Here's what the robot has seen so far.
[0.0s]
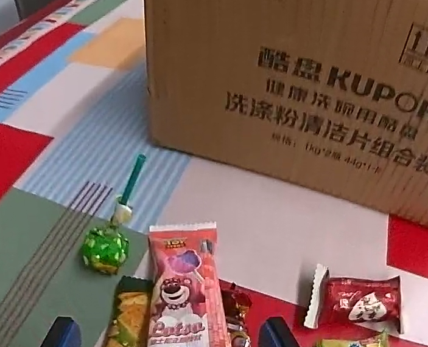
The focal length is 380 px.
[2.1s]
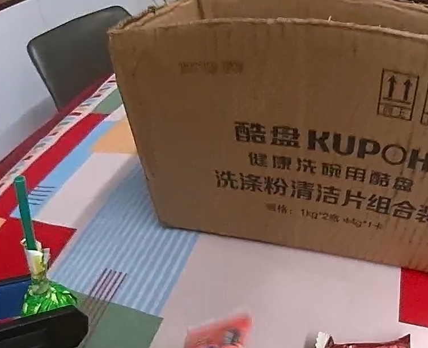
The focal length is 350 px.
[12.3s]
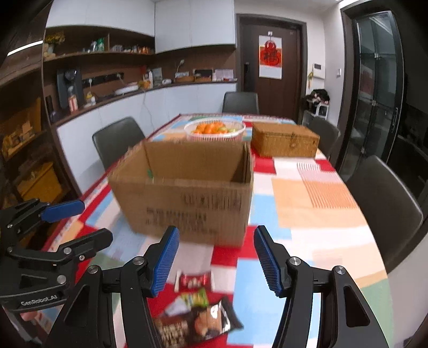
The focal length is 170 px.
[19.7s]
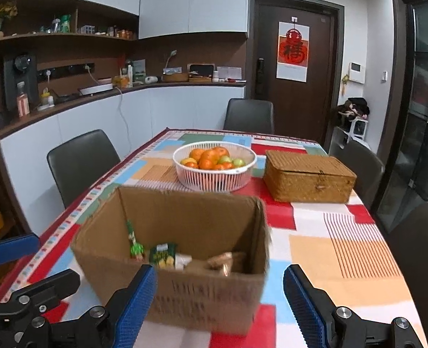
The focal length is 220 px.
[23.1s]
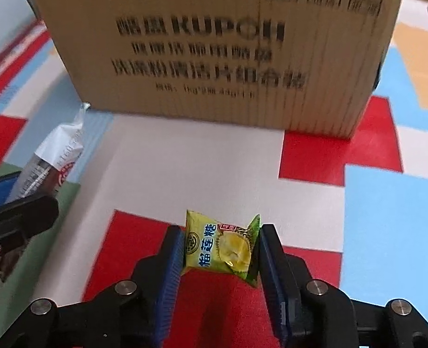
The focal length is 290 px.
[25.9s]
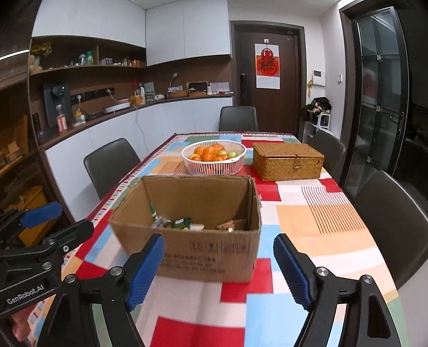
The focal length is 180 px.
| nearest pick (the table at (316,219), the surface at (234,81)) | the table at (316,219) |
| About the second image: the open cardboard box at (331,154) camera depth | 17.5 cm |
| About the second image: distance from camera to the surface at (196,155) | 20.7 cm |
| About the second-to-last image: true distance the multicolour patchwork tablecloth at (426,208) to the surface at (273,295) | 16.1 cm |
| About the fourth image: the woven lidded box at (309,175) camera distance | 54.9 cm |
